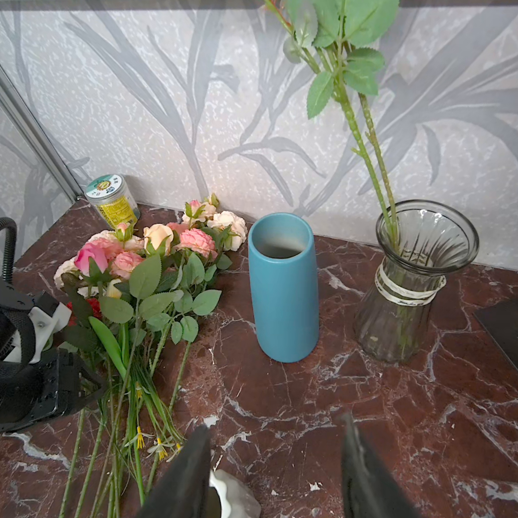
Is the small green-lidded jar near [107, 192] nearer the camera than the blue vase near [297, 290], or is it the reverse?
The blue vase is closest.
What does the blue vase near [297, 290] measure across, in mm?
It's about 79 mm across.
